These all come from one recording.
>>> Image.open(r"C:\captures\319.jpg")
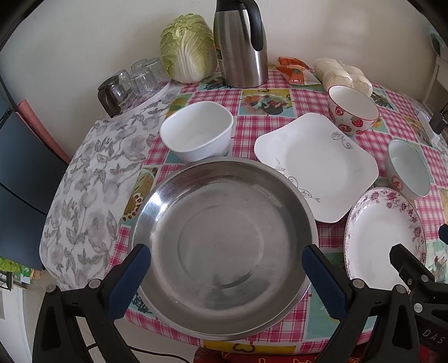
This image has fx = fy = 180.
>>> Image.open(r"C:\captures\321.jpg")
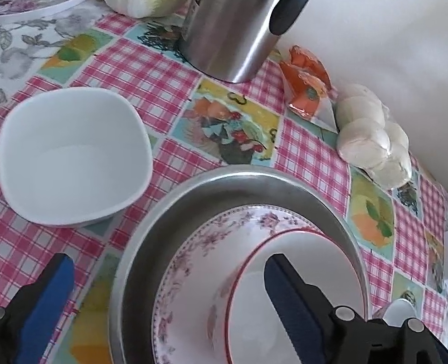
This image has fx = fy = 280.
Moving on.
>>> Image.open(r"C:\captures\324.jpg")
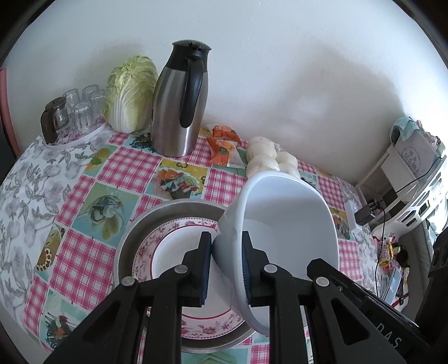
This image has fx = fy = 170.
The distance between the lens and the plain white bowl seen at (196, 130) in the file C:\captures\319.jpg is 12.8 in.
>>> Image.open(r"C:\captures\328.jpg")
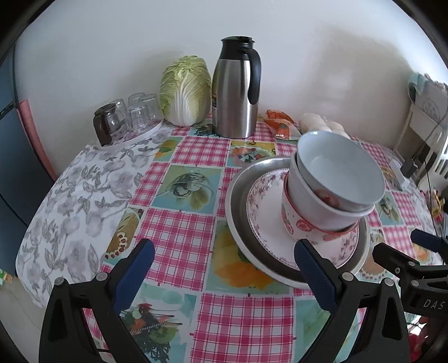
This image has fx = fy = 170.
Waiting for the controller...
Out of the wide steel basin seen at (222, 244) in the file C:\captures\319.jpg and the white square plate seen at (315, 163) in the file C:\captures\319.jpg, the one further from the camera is the white square plate.
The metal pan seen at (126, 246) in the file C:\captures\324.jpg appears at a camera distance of 7.8 in.
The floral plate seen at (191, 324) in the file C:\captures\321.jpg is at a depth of 7.1 in.
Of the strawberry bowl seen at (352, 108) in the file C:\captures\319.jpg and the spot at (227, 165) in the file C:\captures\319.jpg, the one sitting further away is the strawberry bowl seen at (352, 108) in the file C:\captures\319.jpg.
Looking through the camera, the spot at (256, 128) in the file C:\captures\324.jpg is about 21.5 in away.
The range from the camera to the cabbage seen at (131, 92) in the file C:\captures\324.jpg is 11.8 in.
